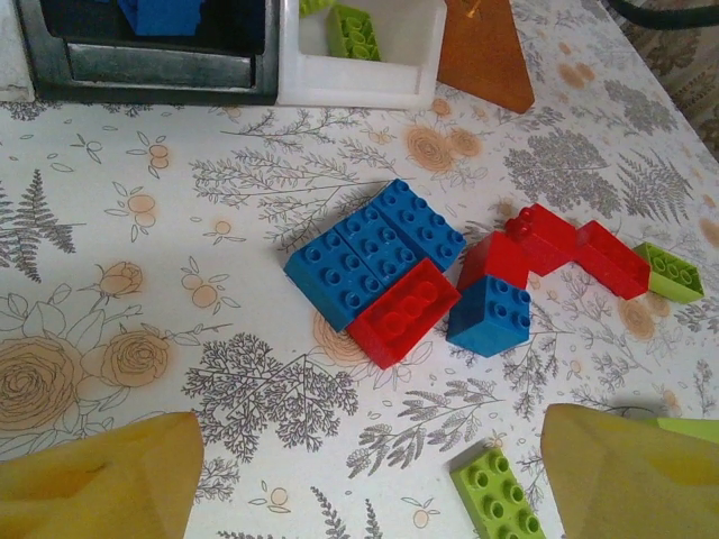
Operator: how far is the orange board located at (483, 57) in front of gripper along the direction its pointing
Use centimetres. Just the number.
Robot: 38.8
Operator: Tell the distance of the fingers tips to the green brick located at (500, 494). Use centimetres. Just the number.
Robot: 17.6
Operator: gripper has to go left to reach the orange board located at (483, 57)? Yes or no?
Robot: No
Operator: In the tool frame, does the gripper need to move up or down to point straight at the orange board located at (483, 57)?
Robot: up
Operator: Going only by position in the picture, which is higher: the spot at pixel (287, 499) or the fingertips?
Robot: The fingertips
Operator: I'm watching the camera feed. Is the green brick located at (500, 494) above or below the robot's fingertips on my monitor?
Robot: Below
